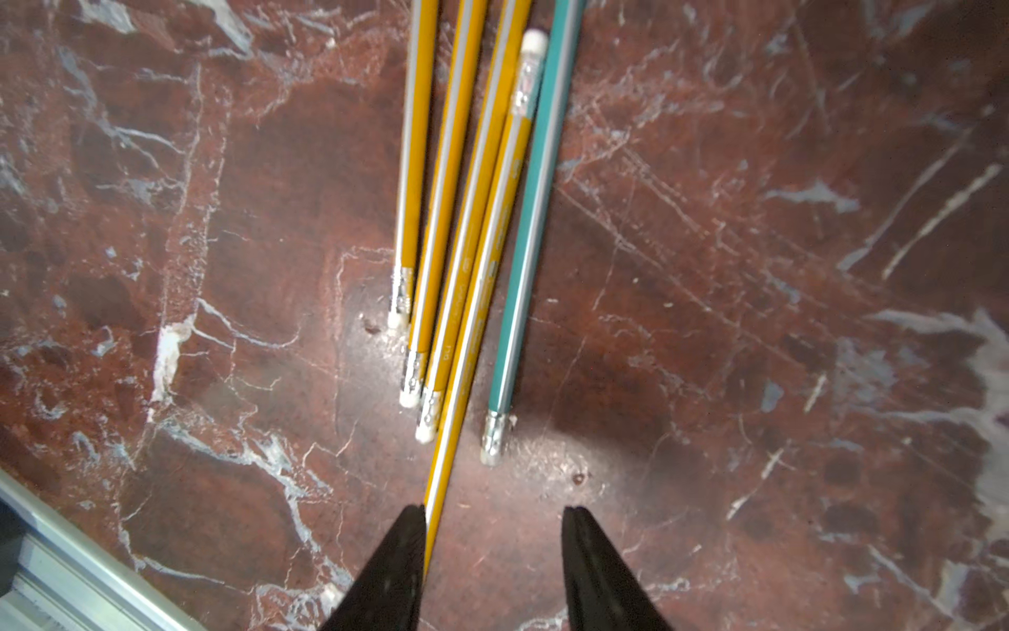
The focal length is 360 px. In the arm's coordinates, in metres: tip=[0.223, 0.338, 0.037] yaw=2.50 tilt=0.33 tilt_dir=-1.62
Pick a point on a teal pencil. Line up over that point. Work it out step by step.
Teal pencil: pixel (527, 246)
Going straight down, the gripper lands at: (511, 454)
Offset right in the picture ≈ 0.005 m
Offset up in the picture ≈ 0.067 m
Picture right, in the arm's axes = (cos(yaw), sin(yaw)) = (cos(2.50), sin(2.50)) = (-0.801, 0.598)
Picture up, in the arm's axes = (-sin(yaw), cos(yaw)) = (-0.598, -0.801)
Move = offset right · picture right + offset up · picture up = 0.005 · (-0.801, 0.598) + 0.067 · (-0.598, -0.801) = (-0.044, -0.051) m
New position = tip + move = (0.223, 0.338) + (-0.044, -0.051) = (0.179, 0.287) m
Length of the move = √((-0.044)² + (-0.051)²) = 0.067 m
Lined up already (within 0.02 m)? 0.067 ≥ 0.02, so no
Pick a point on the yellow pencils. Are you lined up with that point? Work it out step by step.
Yellow pencils: pixel (445, 215)
Going straight down, the gripper lands at: (511, 454)
Offset right in the picture ≈ -0.022 m
Offset up in the picture ≈ 0.076 m
Picture right, in the arm's axes = (cos(yaw), sin(yaw)) = (cos(2.50), sin(2.50)) = (-0.801, 0.598)
Picture up, in the arm's axes = (-sin(yaw), cos(yaw)) = (-0.598, -0.801)
Move = offset right · picture right + offset up · picture up = -0.022 · (-0.801, 0.598) + 0.076 · (-0.598, -0.801) = (-0.028, -0.074) m
New position = tip + move = (0.223, 0.338) + (-0.028, -0.074) = (0.195, 0.264) m
Length of the move = √((-0.028)² + (-0.074)²) = 0.079 m
Lined up (within 0.02 m)? 0.079 ≥ 0.02, so no
